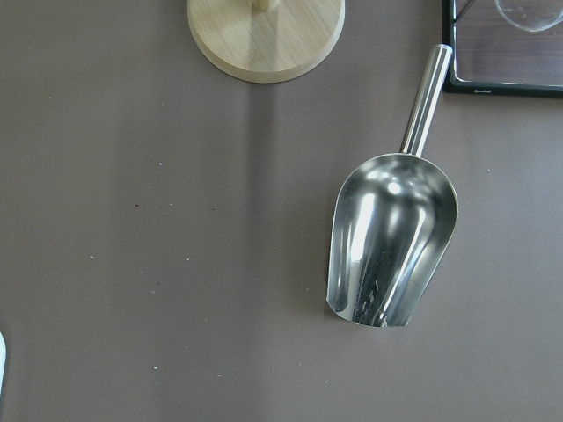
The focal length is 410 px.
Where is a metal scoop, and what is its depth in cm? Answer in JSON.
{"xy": [396, 213], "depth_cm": 34.6}
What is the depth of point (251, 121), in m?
0.381
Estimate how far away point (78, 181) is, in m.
0.373
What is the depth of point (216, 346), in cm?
35.2
